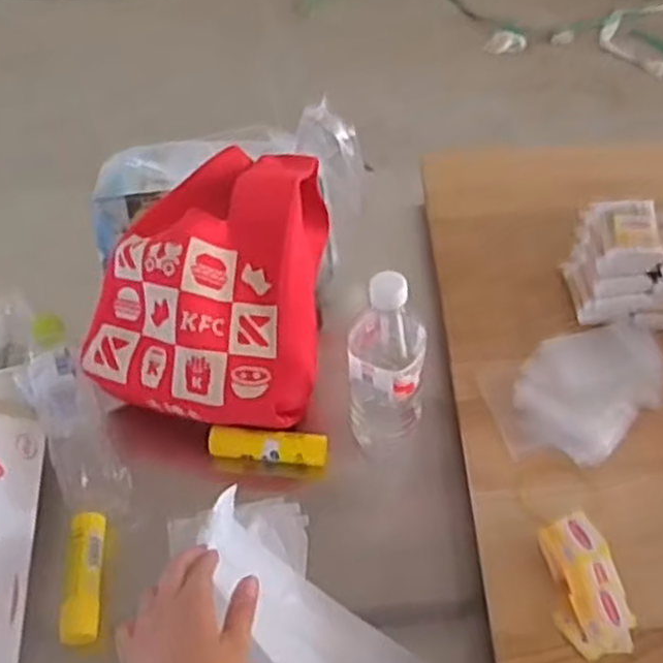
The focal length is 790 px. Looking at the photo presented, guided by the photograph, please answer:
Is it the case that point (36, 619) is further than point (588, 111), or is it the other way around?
point (588, 111)

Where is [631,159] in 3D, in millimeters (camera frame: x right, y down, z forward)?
(368, -209, 948)

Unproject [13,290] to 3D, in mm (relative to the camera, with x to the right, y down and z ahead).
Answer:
(-350, -44, 908)

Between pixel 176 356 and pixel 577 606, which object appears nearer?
pixel 577 606

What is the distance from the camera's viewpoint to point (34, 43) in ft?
7.022

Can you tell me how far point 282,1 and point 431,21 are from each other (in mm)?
398

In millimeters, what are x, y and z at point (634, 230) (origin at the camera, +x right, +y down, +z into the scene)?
(294, -97, 748)

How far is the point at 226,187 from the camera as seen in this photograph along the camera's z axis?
785mm

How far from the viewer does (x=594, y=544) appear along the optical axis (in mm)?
633

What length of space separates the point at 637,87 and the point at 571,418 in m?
1.418

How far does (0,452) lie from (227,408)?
0.208m

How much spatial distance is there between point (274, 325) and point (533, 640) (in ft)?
1.174

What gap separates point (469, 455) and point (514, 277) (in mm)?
210

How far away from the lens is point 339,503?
0.788 m

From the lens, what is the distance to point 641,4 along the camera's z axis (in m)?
2.107

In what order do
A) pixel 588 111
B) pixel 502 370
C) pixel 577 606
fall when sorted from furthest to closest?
1. pixel 588 111
2. pixel 502 370
3. pixel 577 606

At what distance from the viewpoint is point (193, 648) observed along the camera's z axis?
52.6 cm

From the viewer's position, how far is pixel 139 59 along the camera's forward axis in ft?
7.089

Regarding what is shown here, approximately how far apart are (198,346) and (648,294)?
440 millimetres

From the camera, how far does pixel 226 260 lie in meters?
0.756

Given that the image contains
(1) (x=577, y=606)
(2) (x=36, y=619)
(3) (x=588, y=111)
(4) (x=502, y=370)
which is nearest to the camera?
(1) (x=577, y=606)

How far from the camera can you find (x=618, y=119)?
1.831 metres
